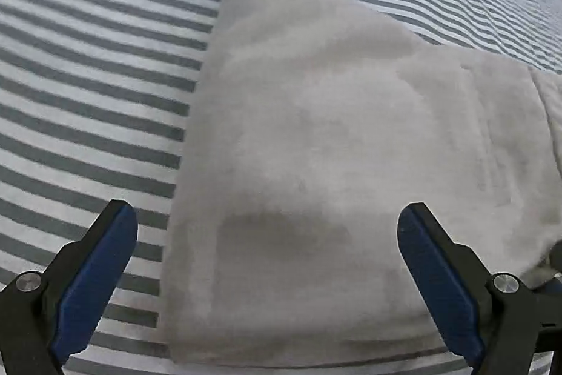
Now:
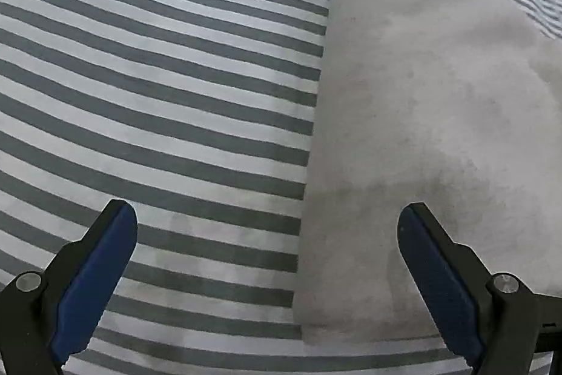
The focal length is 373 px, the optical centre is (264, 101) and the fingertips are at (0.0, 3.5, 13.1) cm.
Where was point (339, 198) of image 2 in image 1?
[189, 227]
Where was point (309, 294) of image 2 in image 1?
[172, 316]
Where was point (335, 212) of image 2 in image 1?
[187, 240]
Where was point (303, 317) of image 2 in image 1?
[169, 338]
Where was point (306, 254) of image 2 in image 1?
[167, 279]
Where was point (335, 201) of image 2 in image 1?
[187, 230]
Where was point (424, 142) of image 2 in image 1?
[252, 169]
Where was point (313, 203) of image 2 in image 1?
[173, 232]
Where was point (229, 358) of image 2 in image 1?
[110, 370]
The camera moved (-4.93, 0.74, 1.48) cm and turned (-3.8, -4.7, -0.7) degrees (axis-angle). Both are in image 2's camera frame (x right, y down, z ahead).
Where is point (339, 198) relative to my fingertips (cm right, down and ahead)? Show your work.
Match in image 1: (189, 227)
Lens distortion: small
Corrected for the turn = (189, 227) rotated by (3.8, 4.7, 0.7) degrees = (220, 198)
Shift in x = 220 - 339 = -119 px
Pixels from centre = 220 - 264 = -44 px
Depth = (focal length × move right - pixels from centre × move ahead) / shift = (373 × (-4.93) - (-44) × 1.48) / (-119) = (-1838.89 - (-65.12)) / (-119) = -1773.77 / (-119) = 14.9 cm
Right of the camera ≈ 3.1 cm
Down from the camera ≈ 4.0 cm
From the fingertips = (right, down, depth) - fingertips = (3.1, 4.0, 14.9) - (0.0, 3.5, 13.1) = (3.1, 0.5, 1.8) cm
Between the fingers? no
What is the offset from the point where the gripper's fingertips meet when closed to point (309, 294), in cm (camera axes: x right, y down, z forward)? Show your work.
Match in image 1: (172, 316)
Lens distortion: too large to triangulate
Depth ≈ 13.6 cm
Right of the camera ≈ 1.8 cm
Down from the camera ≈ 7.8 cm
From the fingertips = (right, down, depth) - fingertips = (1.8, 7.8, 13.6) - (0.0, 3.5, 13.1) = (1.8, 4.3, 0.5) cm
Between the fingers? no
